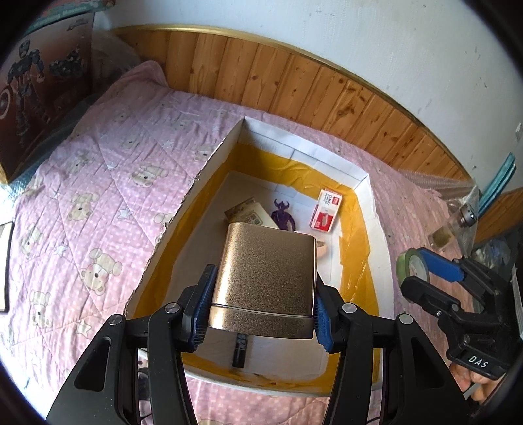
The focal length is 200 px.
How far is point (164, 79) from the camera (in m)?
0.484
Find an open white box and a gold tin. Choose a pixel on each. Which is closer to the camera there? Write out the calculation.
Open white box: at (367, 193), depth ≈ 27.7 cm
Gold tin: at (266, 278), depth ≈ 9.1 cm
Comparison: 9.1 < 27.7
Closer to the camera: gold tin
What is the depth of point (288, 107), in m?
0.553
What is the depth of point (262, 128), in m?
0.277
